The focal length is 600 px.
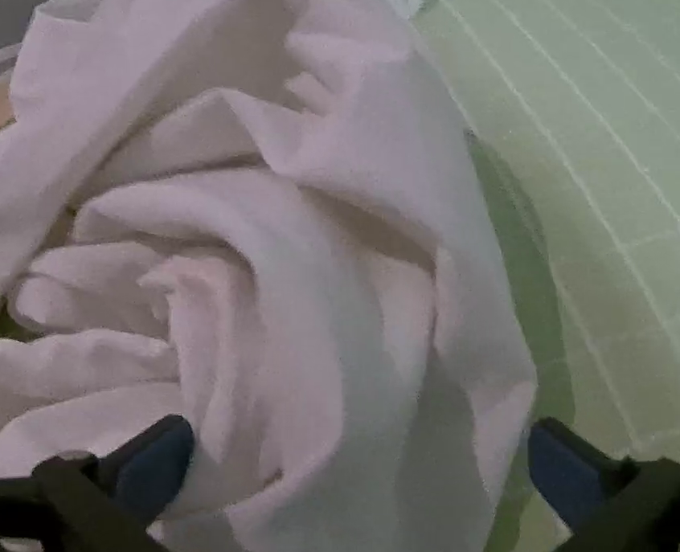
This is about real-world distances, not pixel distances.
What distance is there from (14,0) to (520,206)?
0.527 meters

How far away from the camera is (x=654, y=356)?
21.0 cm

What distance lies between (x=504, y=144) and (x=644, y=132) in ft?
0.262

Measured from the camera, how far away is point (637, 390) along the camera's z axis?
0.203m

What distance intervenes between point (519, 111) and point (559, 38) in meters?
0.092

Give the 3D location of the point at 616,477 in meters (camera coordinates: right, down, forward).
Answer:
(0.046, 0.034, 0.088)

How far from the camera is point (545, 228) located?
262 millimetres

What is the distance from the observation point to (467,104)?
13.10 inches

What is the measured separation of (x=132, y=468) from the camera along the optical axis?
0.100 m

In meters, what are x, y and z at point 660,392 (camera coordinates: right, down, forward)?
(0.121, 0.044, 0.200)

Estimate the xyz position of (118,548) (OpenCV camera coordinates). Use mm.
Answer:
(-27, 33, 64)

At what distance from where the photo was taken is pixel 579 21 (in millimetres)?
372

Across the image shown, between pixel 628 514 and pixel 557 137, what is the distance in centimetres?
26.5

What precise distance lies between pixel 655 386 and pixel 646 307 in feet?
0.121

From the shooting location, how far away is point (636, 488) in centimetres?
7.6

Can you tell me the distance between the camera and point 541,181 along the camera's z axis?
281mm

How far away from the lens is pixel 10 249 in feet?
0.696
